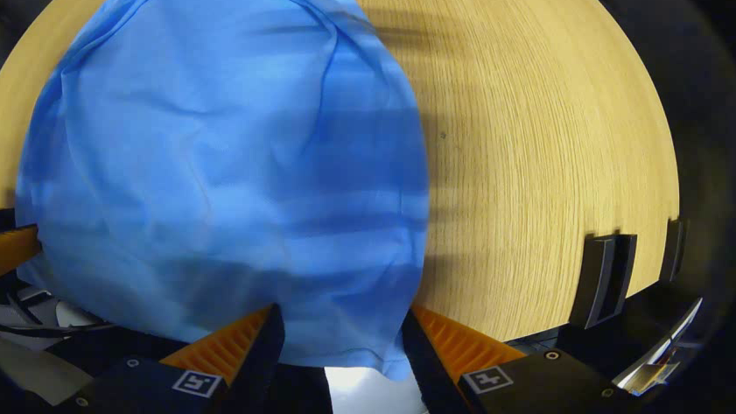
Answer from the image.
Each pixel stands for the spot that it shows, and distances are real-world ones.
Can you estimate how far the spot at pixel x=280, y=37 is from the spot at pixel x=185, y=318?
Answer: ~19.9 centimetres
How far is the spot at pixel x=407, y=106 from me, looking through this camera?
Answer: ~13.6 centimetres
what is distance of the spot at pixel x=514, y=294 to the camera
Answer: ~14.2 centimetres
The spot at pixel x=155, y=38 — depth?
Answer: ~11.9 centimetres
How far does the camera sit from the spot at pixel x=185, y=318?
Answer: ~12.8 centimetres
How far is the spot at pixel x=343, y=146 to the spot at pixel x=407, y=106?
Answer: ~4.2 centimetres
How far are the spot at pixel x=501, y=207 and the spot at pixel x=514, y=294 from each other?
Answer: ~5.9 centimetres
